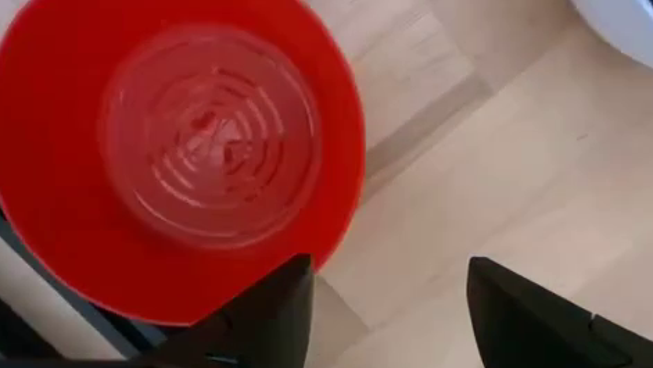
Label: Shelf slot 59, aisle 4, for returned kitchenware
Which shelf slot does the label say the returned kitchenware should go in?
The label says it should go in shelf slot 59.
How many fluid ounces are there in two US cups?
There are 16 US fluid ounces in two US cups.
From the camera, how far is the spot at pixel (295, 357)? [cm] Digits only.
8.6
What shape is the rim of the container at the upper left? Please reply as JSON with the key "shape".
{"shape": "round"}
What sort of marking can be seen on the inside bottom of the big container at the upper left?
It has a pattern of concentric rings.
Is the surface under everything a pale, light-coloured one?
Yes, the surface is a pale, light wood colour.
